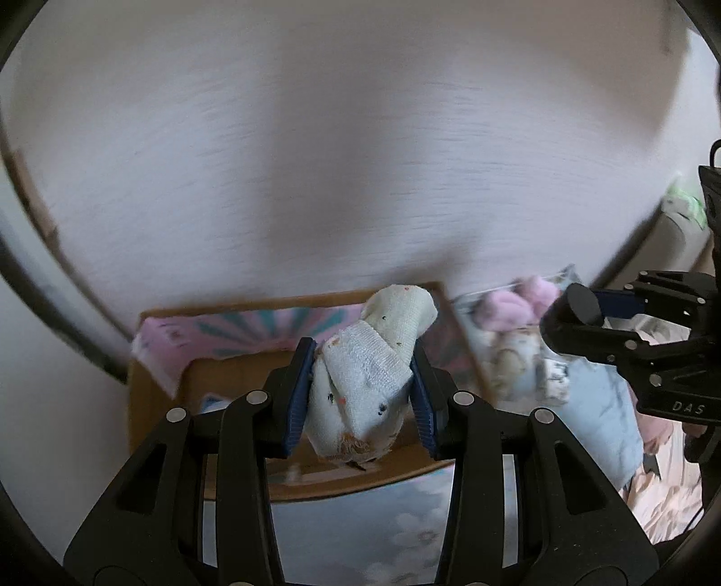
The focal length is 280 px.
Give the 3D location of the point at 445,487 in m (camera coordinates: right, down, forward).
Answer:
(0.100, 0.221, 0.254)

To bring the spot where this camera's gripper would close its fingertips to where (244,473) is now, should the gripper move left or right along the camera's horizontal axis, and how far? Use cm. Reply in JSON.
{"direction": "left", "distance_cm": 2.6}

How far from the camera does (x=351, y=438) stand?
9.1 cm

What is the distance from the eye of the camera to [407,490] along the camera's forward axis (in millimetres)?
253

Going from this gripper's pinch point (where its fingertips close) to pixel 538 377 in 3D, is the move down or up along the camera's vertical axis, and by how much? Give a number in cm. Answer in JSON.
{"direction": "down", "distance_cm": 8.5}

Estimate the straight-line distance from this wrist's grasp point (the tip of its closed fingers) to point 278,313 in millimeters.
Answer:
173

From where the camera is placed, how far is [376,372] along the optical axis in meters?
0.098

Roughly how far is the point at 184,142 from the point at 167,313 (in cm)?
19.8

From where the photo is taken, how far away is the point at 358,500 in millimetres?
245

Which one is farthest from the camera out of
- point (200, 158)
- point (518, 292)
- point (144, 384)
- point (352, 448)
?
point (518, 292)

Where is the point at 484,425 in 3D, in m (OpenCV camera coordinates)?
(0.035, 0.036, 0.065)

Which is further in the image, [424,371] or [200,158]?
[200,158]

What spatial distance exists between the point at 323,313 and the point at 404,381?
20.6cm

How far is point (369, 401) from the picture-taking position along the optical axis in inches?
3.72

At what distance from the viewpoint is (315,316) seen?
296 mm

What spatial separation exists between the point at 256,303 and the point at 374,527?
11.06 inches

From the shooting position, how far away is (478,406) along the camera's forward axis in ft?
0.240

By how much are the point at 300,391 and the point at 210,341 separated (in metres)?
0.257

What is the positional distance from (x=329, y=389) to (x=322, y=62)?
0.179m

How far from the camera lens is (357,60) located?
4.95 inches

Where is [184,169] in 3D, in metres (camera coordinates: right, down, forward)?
(-0.126, -0.092, 0.156)

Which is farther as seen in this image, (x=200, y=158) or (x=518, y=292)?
(x=518, y=292)

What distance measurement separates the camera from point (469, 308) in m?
0.398

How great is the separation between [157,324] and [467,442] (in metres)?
0.316

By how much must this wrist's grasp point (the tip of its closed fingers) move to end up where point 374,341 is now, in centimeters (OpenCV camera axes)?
(0.6, -1.8, -2.5)

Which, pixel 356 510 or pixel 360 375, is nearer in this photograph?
pixel 360 375

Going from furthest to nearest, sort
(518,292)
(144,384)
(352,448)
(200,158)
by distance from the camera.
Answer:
(518,292), (144,384), (200,158), (352,448)
